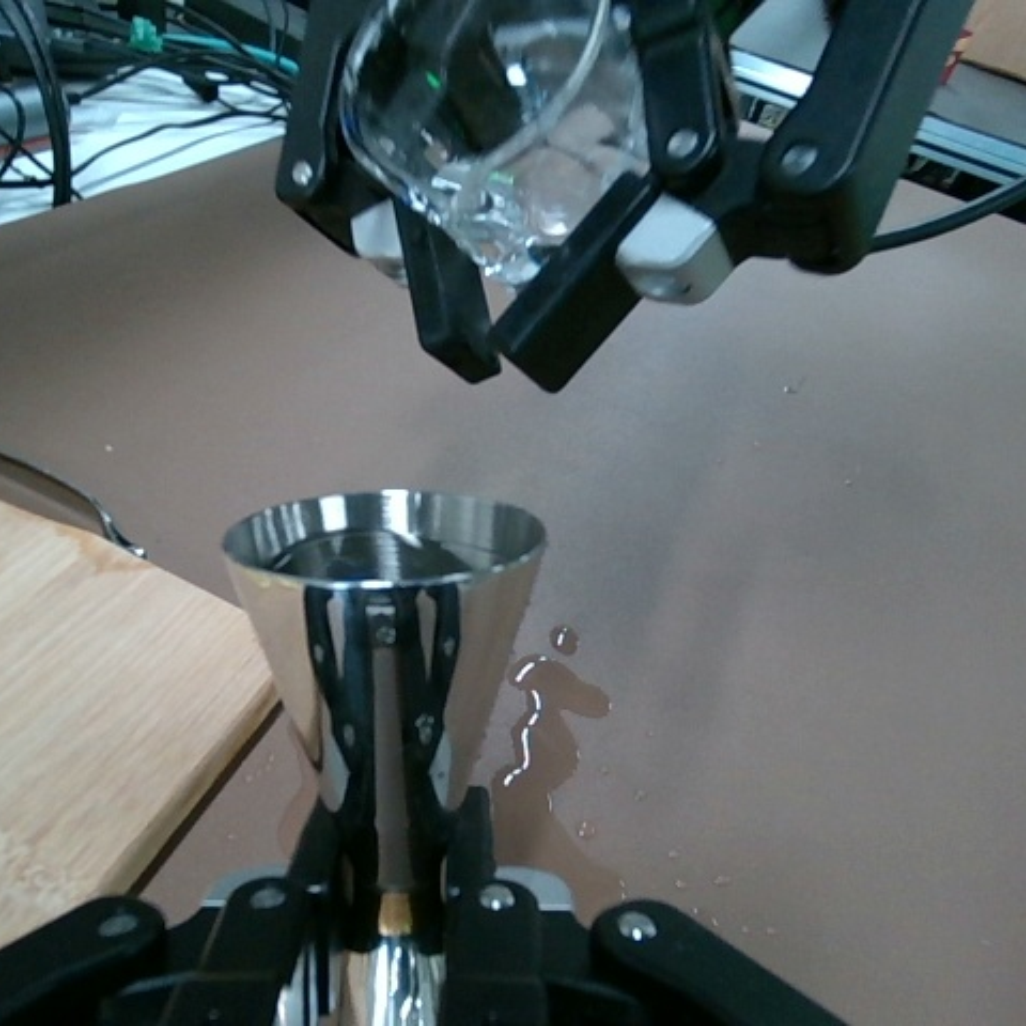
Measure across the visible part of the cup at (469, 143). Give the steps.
Actual size ≈ 6.8 cm
Edges: (349, 143), (644, 143)
Apparent size = 644 − 349 = 295 px
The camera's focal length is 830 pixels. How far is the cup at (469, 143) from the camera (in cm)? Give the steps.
Distance from the camera = focal length × actual size / apparent size = 830 × 6.8 / 295 = 19.1 cm
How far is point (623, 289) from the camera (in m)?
0.179
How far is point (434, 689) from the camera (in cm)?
10.7
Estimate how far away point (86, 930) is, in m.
0.108
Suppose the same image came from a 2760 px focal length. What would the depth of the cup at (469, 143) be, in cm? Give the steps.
Distance from the camera = focal length × actual size / apparent size = 2760 × 6.8 / 295 = 63.6 cm
